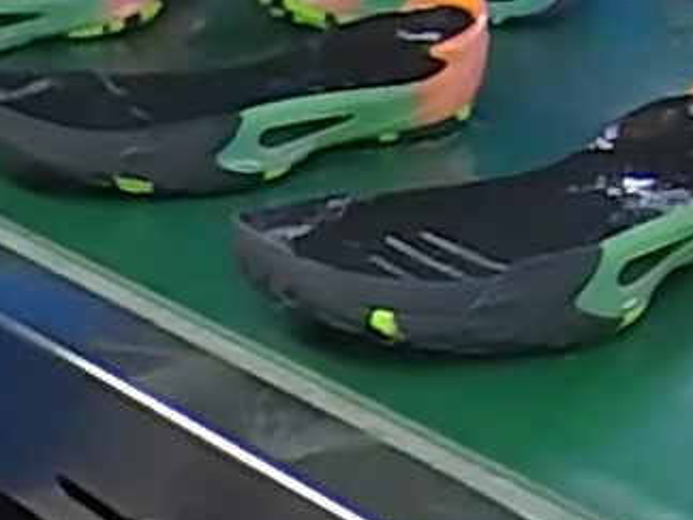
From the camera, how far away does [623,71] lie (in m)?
0.918

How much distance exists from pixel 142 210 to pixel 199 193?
2.7cm

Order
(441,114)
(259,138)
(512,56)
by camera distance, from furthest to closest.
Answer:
(512,56) > (441,114) > (259,138)

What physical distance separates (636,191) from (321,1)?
14.81 inches

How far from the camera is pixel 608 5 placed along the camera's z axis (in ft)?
3.247

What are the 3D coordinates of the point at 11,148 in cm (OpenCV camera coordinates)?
(-14.2, -4.7, 62.2)

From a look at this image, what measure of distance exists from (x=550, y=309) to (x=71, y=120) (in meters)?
0.239

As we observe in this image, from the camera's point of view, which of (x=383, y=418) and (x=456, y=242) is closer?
(x=383, y=418)

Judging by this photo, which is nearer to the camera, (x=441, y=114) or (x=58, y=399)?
(x=58, y=399)

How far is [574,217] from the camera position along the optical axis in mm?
581

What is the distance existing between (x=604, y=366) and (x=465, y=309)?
0.068 m

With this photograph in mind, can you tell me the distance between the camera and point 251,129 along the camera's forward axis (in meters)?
0.642

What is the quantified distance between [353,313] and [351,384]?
23mm

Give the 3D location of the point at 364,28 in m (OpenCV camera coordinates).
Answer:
(0.010, -0.122, 0.766)

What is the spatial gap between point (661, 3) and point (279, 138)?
0.426 metres

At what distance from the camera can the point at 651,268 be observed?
20.55 inches

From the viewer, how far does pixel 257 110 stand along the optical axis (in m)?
0.648

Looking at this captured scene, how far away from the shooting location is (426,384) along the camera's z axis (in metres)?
0.471

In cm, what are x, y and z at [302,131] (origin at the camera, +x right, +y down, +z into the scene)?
(-2.0, -5.9, 66.6)

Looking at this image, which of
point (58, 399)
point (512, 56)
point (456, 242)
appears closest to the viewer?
point (58, 399)

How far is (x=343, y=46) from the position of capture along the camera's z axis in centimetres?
76.1

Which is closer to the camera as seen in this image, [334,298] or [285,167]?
[334,298]

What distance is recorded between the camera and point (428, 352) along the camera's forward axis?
18.94 inches
